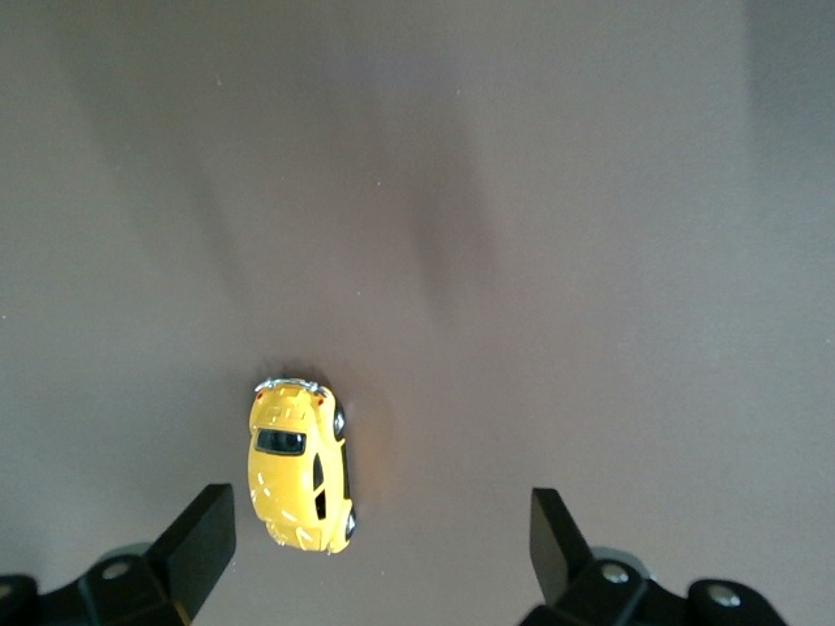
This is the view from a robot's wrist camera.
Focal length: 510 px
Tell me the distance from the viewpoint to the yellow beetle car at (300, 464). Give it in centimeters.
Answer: The yellow beetle car at (300, 464) sits about 24.3 cm away.
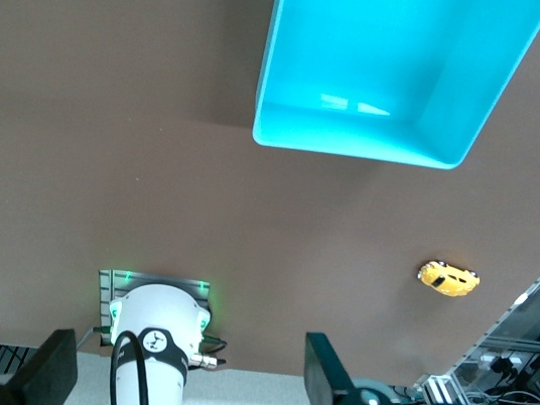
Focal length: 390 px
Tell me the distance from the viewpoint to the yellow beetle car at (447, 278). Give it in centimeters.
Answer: The yellow beetle car at (447, 278) sits about 65.0 cm away.
